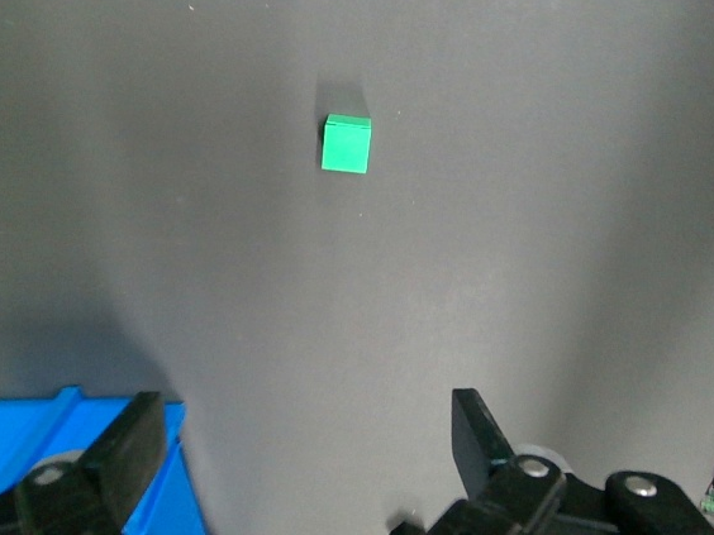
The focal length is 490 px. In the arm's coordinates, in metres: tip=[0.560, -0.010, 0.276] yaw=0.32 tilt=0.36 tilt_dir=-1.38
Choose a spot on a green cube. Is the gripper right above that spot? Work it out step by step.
Green cube: at (346, 142)
Where the gripper would land: (343, 166)
Gap right in the image ≈ 0.004 m
Gap up in the image ≈ 0.028 m
Image right, in the arm's axes = (cos(yaw), sin(yaw)) = (cos(0.32), sin(0.32)) = (0.949, 0.315)
Image up, in the arm's axes = (-sin(yaw), cos(yaw)) = (-0.315, 0.949)
Move = gap right * image right + gap up * image up = 0.004 * (0.949, 0.315) + 0.028 * (-0.315, 0.949) = (-0.005, 0.028) m
Goal = tip + move = (0.560, -0.010) + (-0.005, 0.028) = (0.555, 0.018) m
Length of the move = sqrt((-0.005)^2 + 0.028^2) = 0.028 m
Lined up (within 0.02 m)? 0.028 >= 0.02, so no
